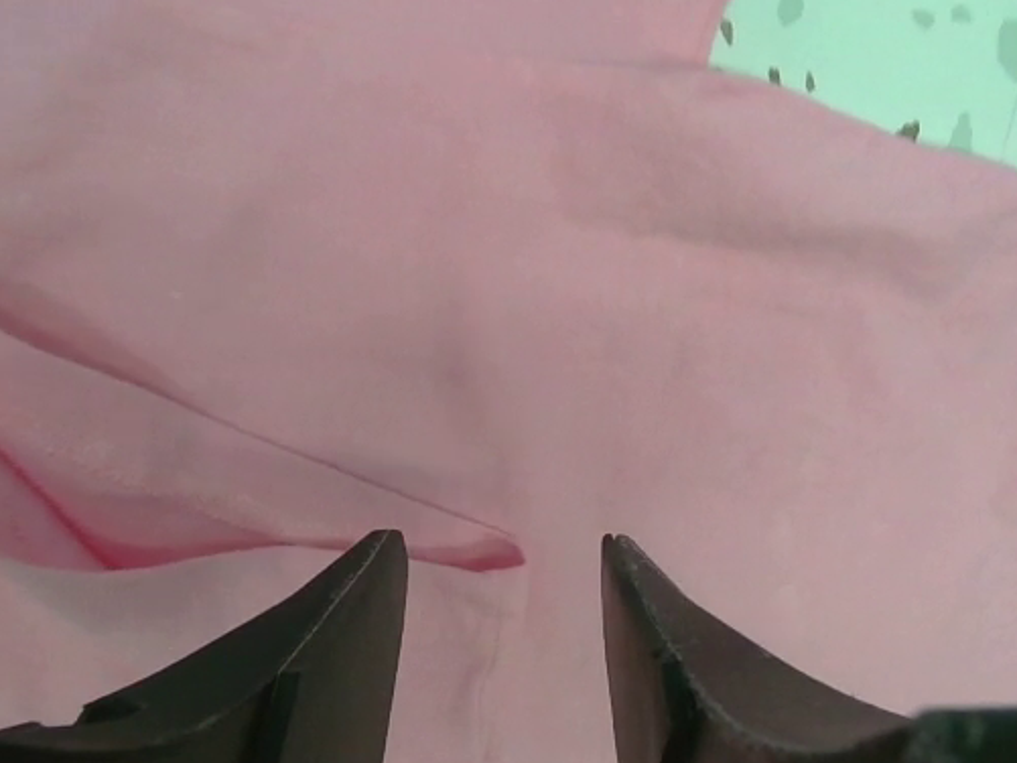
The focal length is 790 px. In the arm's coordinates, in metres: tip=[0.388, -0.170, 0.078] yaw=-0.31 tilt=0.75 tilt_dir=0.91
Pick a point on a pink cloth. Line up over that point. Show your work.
Pink cloth: pixel (299, 238)
Going straight down, the gripper lands at: (434, 475)
Offset right in the picture ≈ -0.032 m
Offset up in the picture ≈ 0.060 m
Picture right, in the arm's axes = (cos(yaw), sin(yaw)) = (cos(-0.31), sin(-0.31)) = (0.952, -0.305)
Picture up, in the arm's axes = (-sin(yaw), cos(yaw)) = (0.305, 0.952)
Move = offset right × picture right + offset up × picture up = -0.032 × (0.952, -0.305) + 0.060 × (0.305, 0.952) = (-0.012, 0.067) m
New position = tip + move = (0.388, -0.170) + (-0.012, 0.067) = (0.376, -0.103) m
Distance to move = √((-0.012)² + 0.067²) = 0.068 m
Lined up before moving (within 0.02 m)? 0.068 ≥ 0.02, so no
